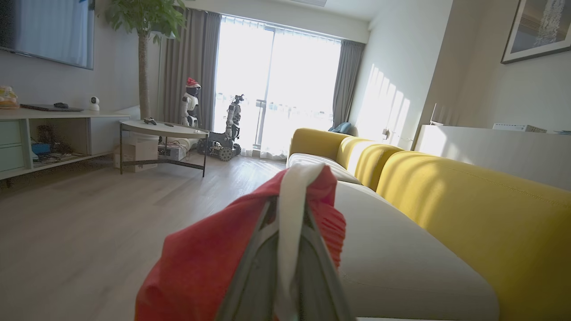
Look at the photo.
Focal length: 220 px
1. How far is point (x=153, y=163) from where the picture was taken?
224 centimeters
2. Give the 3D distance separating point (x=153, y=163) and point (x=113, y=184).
47 centimeters
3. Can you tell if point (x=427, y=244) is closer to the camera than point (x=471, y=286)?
no
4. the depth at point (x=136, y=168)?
215 centimeters
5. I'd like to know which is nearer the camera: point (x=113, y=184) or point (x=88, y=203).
point (x=88, y=203)
